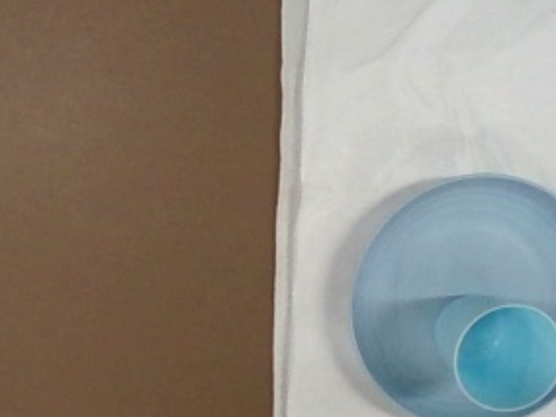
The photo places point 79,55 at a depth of 57.9 centimeters.
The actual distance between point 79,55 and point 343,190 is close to 22.4 centimeters.
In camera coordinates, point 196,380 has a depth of 59.5 centimeters.
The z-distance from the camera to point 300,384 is 60.2 centimeters.
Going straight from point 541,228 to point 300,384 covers 22.1 centimeters.
